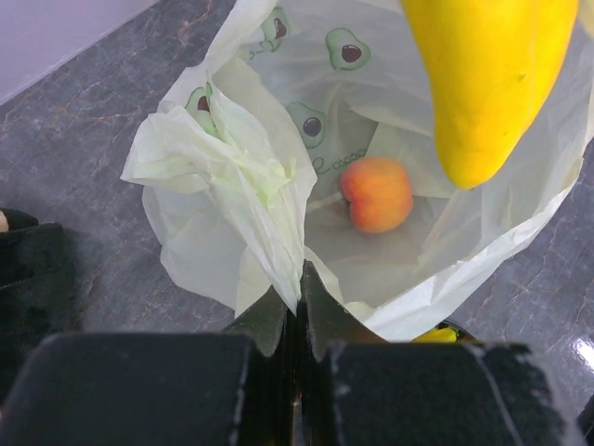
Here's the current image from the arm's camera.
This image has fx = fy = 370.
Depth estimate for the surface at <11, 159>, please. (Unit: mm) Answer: 383
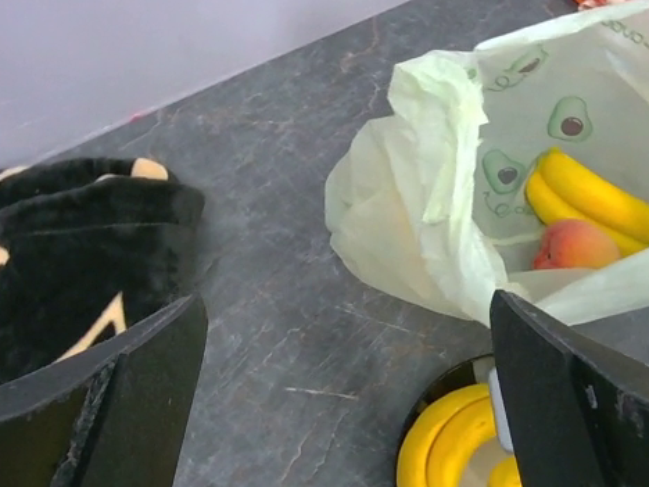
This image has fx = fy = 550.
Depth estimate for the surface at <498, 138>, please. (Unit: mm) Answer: 604
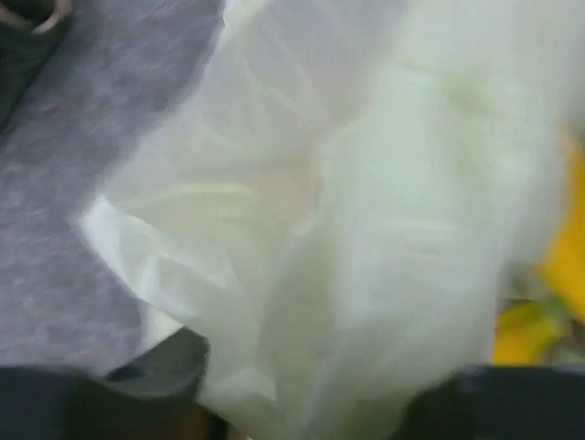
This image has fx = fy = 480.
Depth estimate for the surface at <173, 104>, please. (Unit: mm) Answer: 362
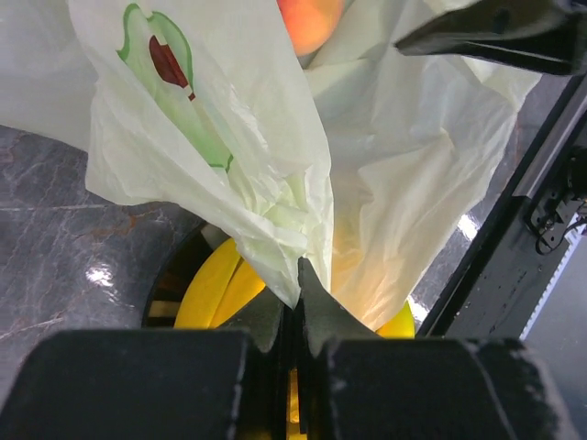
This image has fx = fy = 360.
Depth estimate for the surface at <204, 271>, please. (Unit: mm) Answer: 240
